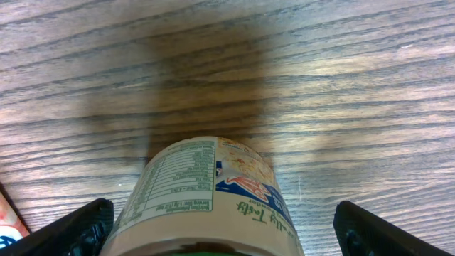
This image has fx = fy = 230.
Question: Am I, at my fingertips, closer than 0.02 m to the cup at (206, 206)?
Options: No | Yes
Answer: No

